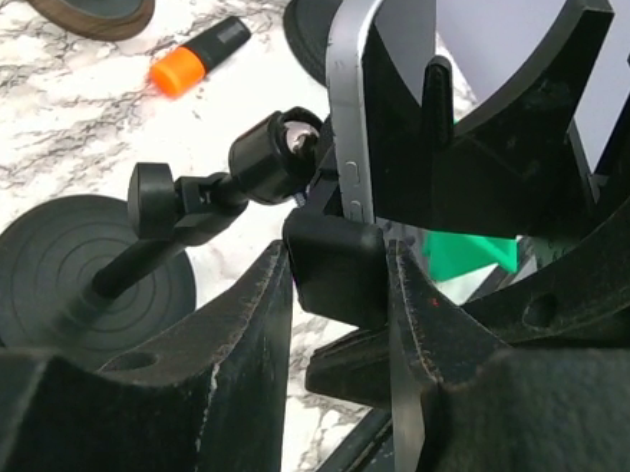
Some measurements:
Question: Grasp planning: width of the orange-capped marker? Use m.
Answer: 0.026

Question: Tell me the distance from the viewpoint to the brown disc. Use m.
Answer: 0.380

Question: From this vantage point, how far off is the orange-capped marker? Use m.
Answer: 0.398

Question: Estimate, in the real 3D scene, the distance from the orange-capped marker seen at column 187, row 65 to the phone seen at column 382, row 32. Use m.
Answer: 0.304

